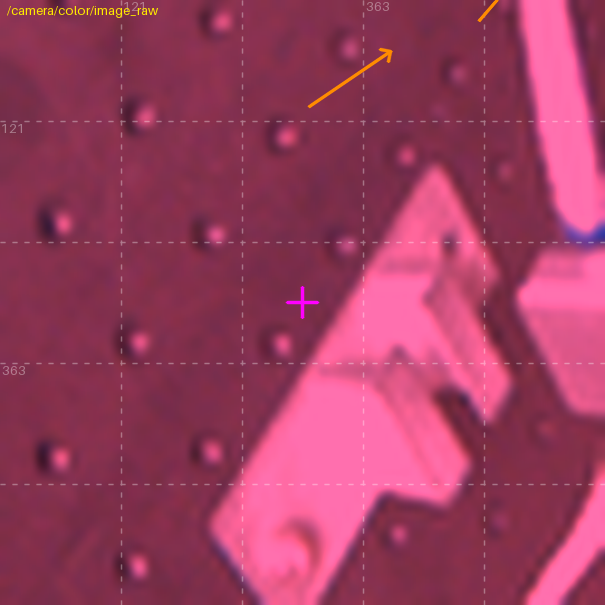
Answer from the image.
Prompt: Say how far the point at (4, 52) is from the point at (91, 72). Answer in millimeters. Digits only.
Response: 19

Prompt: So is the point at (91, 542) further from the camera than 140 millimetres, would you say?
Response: Yes.

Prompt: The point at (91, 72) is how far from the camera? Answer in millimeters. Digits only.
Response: 206

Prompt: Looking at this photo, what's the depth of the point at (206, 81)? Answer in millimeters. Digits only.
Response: 221

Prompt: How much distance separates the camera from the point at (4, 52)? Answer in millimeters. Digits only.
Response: 195

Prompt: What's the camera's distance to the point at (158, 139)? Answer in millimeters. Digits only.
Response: 214

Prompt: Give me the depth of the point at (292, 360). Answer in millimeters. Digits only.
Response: 234

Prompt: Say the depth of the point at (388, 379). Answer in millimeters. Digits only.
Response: 216

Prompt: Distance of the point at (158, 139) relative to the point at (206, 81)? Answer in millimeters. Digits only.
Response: 16

